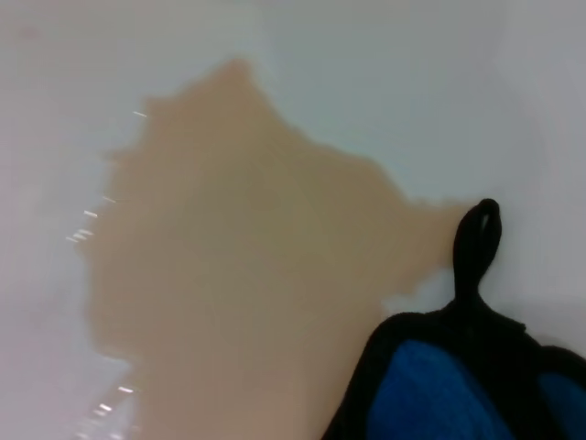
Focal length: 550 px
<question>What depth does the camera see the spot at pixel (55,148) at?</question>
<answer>I'd say 0.210 m.</answer>
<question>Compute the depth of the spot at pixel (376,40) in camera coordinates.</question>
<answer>It's roughly 0.221 m from the lens.</answer>
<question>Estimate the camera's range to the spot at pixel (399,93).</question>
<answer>Close to 0.214 m.</answer>
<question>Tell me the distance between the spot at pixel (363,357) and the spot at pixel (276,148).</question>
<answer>I'd say 0.082 m.</answer>
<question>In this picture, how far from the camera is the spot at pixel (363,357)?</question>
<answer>About 0.185 m from the camera.</answer>
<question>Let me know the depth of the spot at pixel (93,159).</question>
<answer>It's roughly 0.209 m from the lens.</answer>
